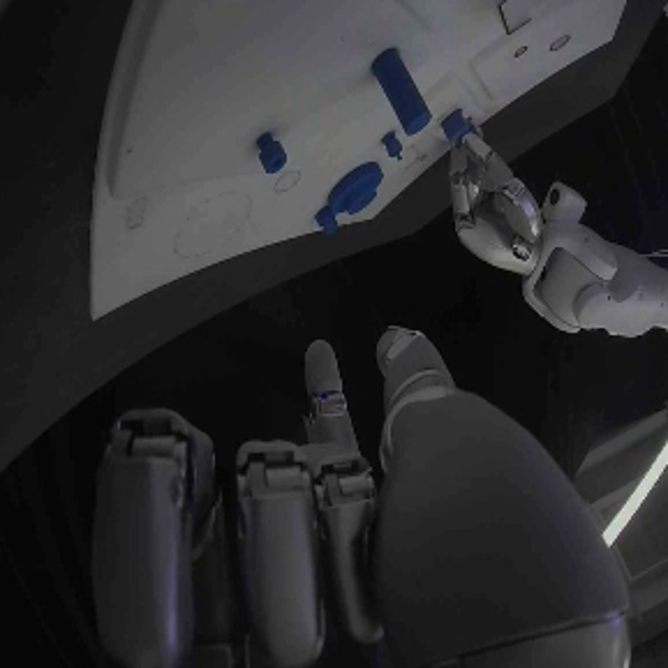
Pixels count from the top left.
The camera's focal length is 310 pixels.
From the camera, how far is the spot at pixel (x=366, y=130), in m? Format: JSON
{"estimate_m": 0.239}
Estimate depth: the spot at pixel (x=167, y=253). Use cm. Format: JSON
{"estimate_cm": 21.1}
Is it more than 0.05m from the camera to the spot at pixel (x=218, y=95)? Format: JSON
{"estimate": true}
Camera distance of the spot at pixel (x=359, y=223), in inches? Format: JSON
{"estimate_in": 18.3}
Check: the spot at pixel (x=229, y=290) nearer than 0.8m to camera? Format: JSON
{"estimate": true}
